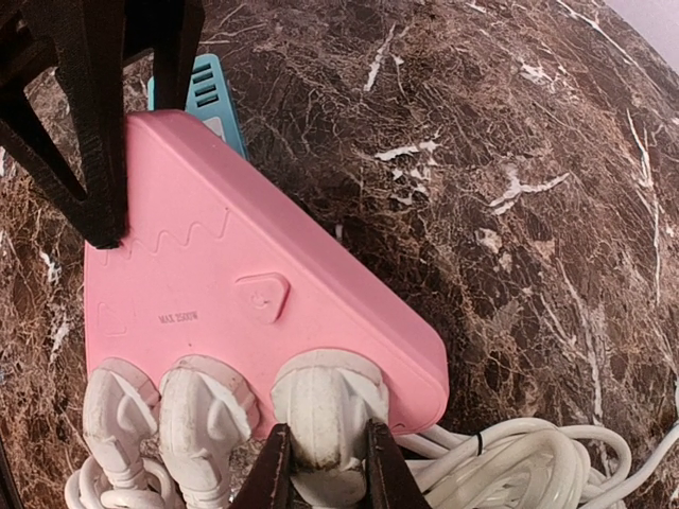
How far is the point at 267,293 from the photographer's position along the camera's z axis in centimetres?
9.4

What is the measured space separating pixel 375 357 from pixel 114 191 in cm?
8.5

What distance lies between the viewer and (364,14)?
253 millimetres

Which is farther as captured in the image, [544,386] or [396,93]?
[396,93]

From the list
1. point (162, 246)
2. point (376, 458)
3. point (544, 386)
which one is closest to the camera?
point (376, 458)

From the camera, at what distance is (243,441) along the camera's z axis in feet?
0.34

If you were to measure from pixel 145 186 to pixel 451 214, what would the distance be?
6.06 inches

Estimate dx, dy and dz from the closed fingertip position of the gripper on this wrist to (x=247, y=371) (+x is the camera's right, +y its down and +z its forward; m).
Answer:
(-0.025, -0.017, 0.011)

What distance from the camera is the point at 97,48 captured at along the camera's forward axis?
0.07m

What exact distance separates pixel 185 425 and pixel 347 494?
4.9cm

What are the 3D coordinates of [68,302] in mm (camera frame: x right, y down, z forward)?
(-157, 28, 178)

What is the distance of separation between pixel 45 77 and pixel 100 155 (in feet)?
1.04

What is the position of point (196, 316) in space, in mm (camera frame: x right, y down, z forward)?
(-39, 18, 102)

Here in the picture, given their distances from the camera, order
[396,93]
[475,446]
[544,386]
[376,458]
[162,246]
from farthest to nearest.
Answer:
1. [396,93]
2. [544,386]
3. [475,446]
4. [162,246]
5. [376,458]

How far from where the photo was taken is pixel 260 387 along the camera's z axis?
4.14 inches

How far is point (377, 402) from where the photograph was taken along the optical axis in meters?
0.09

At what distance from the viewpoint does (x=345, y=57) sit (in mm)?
234

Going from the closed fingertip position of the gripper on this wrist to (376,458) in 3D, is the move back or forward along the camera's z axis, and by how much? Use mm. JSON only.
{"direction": "back", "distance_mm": 20}

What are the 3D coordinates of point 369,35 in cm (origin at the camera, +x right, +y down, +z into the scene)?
(3.1, -16.8, 24.3)

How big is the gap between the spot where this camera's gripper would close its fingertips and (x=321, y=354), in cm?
2.6

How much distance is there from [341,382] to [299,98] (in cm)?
19.1

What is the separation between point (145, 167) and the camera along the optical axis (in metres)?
0.09

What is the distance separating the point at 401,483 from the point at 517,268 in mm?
150

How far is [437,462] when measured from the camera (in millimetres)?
122

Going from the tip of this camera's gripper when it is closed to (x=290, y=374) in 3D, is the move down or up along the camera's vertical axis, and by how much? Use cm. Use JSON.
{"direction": "up", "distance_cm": 2.1}

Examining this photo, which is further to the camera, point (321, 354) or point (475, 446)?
point (475, 446)

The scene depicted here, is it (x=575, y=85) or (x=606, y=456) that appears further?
(x=575, y=85)
